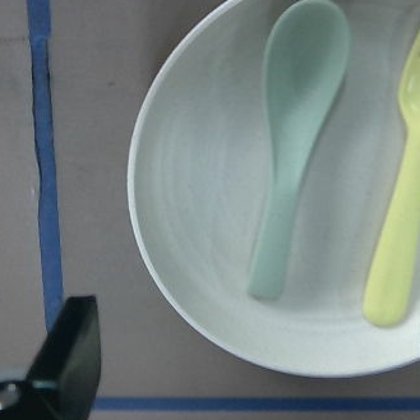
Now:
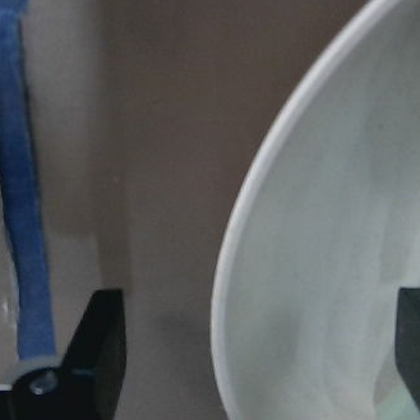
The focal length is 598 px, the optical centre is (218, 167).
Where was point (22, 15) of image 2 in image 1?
[48, 38]
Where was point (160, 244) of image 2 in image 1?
[115, 163]
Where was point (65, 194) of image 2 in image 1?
[66, 129]
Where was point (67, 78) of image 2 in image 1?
[68, 69]
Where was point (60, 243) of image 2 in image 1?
[62, 157]
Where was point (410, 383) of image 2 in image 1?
on the gripper
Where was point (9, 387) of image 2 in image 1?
on the gripper
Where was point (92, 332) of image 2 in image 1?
on the gripper
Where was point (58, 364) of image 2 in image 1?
on the gripper
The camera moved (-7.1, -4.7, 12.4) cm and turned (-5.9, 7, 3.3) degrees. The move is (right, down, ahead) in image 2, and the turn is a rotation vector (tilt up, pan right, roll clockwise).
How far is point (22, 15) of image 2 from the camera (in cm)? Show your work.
In image 1: (48, 38)
Lens distortion: small
Corrected for the turn = (48, 38) rotated by (5.9, -7, -3.3) degrees = (-50, -23)
Shift in x = -50 - 22 = -72 px
Pixels from centre = -50 - 218 = -268 px
Depth = (focal length * move right - pixels from centre * move ahead) / shift = (598 * (-7.1) - (-268) * 12.4) / (-72) = (-4245.8 - (-3323.2)) / (-72) = -922.6 / (-72) = 12.8 cm
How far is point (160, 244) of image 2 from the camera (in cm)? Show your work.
In image 1: (115, 163)
Lens distortion: small
Corrected for the turn = (115, 163) rotated by (5.9, -7, -3.3) degrees = (35, 108)
Shift in y = 108 - 244 = -136 px
Pixels from centre = 108 - 167 = -59 px
Depth = (focal length * move down - pixels from centre * move ahead) / shift = (598 * (-4.7) - (-59) * 12.4) / (-136) = (-2810.6 - (-731.6)) / (-136) = -2079 / (-136) = 15.3 cm
